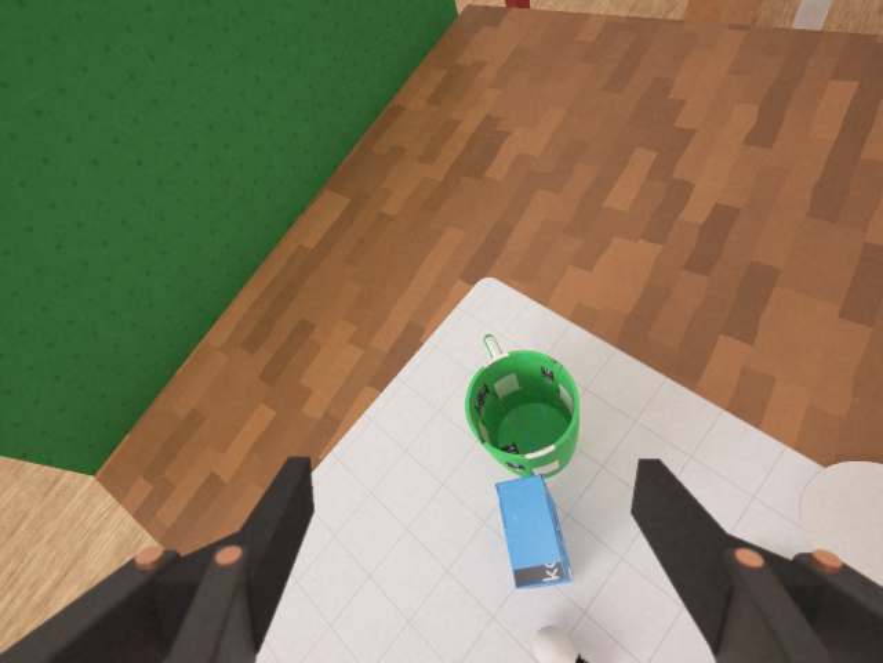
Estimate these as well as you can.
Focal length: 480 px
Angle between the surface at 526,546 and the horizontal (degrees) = 0
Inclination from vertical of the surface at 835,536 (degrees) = 90
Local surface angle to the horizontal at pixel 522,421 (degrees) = 0
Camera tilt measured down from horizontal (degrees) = 59
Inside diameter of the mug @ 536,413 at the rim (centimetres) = 7.8
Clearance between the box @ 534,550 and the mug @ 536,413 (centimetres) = 1.7
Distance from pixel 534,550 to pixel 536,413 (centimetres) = 18.1
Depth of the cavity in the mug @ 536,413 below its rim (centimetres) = 10.3
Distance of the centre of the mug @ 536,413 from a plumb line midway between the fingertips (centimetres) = 9.5
